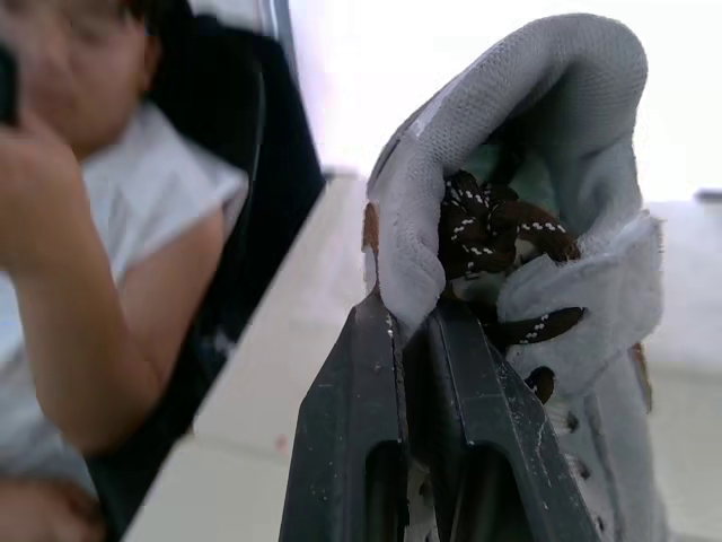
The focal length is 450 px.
How much distance lies between the small white shoe located at [540, 227] and point [446, 220], point to point in millimetres?
Answer: The distance from the small white shoe located at [540, 227] to point [446, 220] is 18mm.
Between point [446, 220] and point [94, 510], which is at greater depth?
Answer: Of point [446, 220] and point [94, 510], the one with the larger depth is point [94, 510].
What is the depth value of the small white shoe located at [540, 227] in millimetres?
Answer: Measured from the camera, the small white shoe located at [540, 227] is 83mm away.
Point [564, 119] — depth in millimetres?
Answer: Seen from the camera, point [564, 119] lies at a depth of 88mm.
From the camera, how far is point [470, 145] in millimetres?
Answer: Relative to the camera, point [470, 145] sits at a depth of 80mm.
i need the depth for point [571, 420]
[millimetres]
Answer: Point [571, 420] is at a depth of 86mm.
Estimate the distance that separates point [564, 119] and point [465, 361]. [millimetres]
Answer: As the crow flies, point [564, 119] to point [465, 361] is 55mm.
